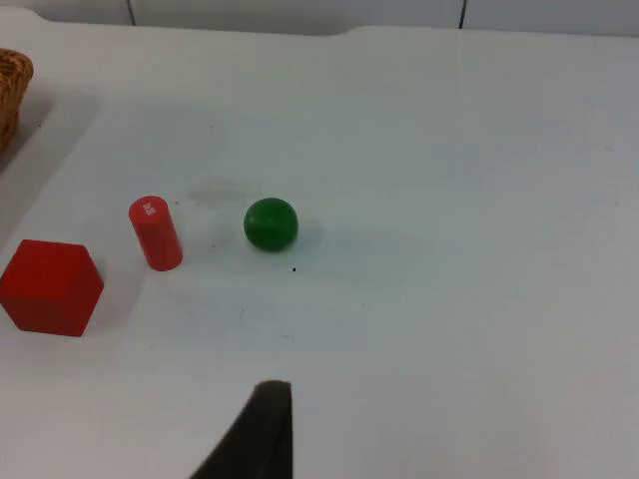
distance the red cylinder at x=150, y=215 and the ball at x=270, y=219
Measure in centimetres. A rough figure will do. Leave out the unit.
9
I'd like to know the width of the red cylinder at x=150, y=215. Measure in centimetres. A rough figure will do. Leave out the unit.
3
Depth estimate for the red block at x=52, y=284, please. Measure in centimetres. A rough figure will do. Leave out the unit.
43
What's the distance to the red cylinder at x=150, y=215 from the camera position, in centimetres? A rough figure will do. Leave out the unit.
45
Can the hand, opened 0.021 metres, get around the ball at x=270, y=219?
no
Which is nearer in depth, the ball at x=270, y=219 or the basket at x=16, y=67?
ball
